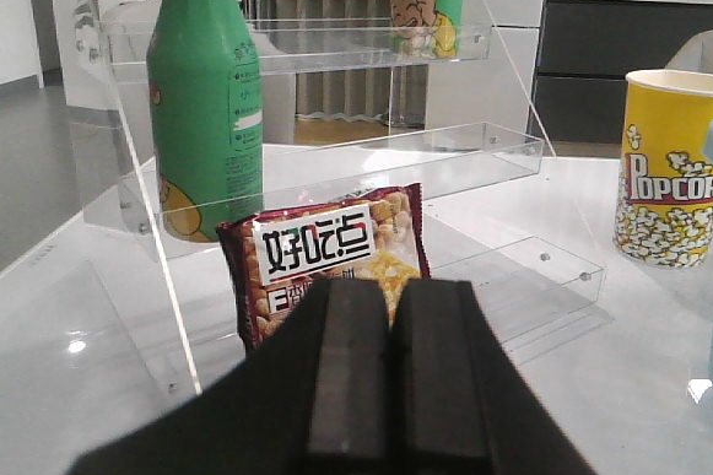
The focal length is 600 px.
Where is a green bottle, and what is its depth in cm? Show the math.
Location: (203, 59)
Opposite edges: (148, 82), (259, 73)
Span in the image = √((259 - 148)² + (82 - 73)²) = 111 px
True span ≈ 6.3 cm
Distance from the camera = focal length × true span / span in the image = 600 × 6.3 / 111 = 34.1 cm
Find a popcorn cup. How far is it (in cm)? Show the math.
Location: (671, 190)
Opposite edges: (677, 266), (697, 72)
Span in the image = √((697 - 677)² + (266 - 72)²) = 195 px
True span ≈ 19.1 cm
Distance from the camera = focal length × true span / span in the image = 600 × 19.1 / 195 = 58.8 cm
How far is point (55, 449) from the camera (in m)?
0.343
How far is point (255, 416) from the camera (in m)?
0.070
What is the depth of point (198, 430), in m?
0.066
